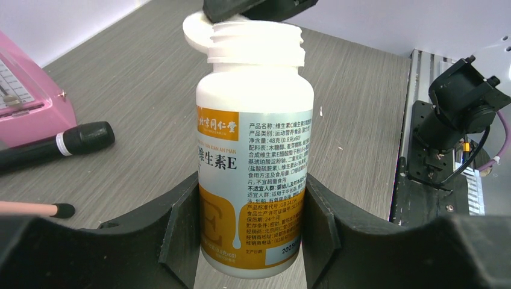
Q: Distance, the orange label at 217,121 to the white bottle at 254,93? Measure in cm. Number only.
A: 1.7
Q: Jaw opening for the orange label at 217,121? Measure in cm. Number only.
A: 1.0
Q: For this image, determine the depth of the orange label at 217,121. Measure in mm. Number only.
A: 96
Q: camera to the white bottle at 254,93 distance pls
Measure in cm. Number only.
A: 9.1
